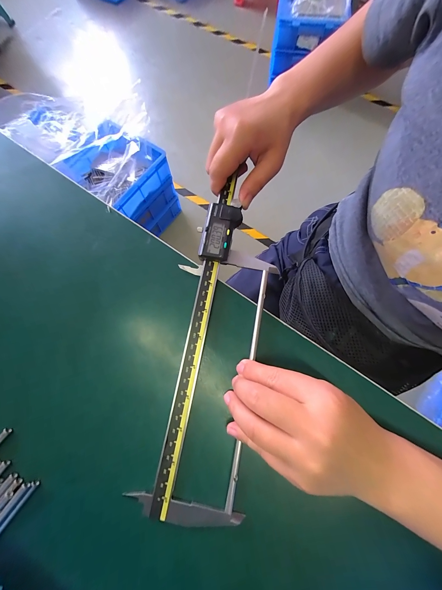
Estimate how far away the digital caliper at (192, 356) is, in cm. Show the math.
Opposite edges: (235, 175), (150, 519)
Physical size ≈ 32.5 cm
Size in the image = √((235 − 150)² + (519 − 175)²) = 354 px
Focal length ≈ 220 px
Depth = focal length × physical size / size in the image = 220 × 32.5 / 354 = 20.2 cm
